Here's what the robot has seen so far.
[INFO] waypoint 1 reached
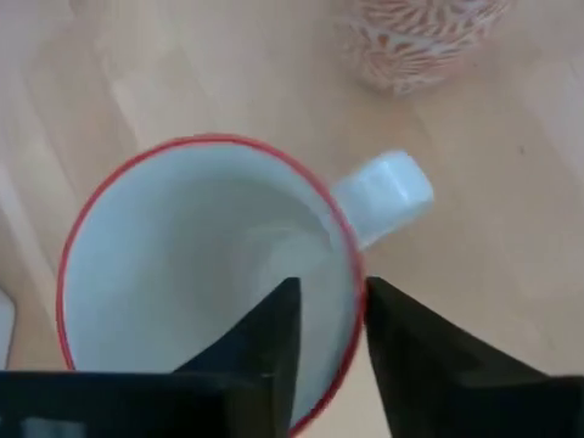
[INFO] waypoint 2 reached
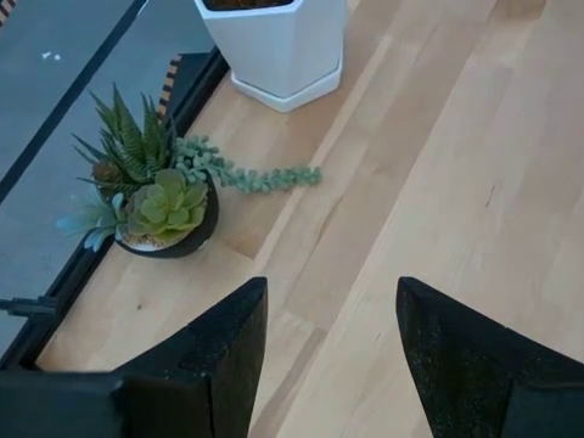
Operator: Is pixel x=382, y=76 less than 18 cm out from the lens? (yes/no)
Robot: no
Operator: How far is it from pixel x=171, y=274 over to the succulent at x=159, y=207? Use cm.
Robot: About 9.2 cm.
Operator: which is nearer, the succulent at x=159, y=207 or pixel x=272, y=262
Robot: Closer: the succulent at x=159, y=207
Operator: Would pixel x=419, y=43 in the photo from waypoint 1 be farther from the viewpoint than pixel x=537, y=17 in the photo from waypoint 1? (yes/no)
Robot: no
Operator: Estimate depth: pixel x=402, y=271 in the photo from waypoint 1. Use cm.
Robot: Pixel x=402, y=271 in the photo from waypoint 1 sits about 19.6 cm away.
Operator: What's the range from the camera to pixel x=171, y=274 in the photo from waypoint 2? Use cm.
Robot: About 37.9 cm from the camera.
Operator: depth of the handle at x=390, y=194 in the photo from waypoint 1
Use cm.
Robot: About 11.7 cm.
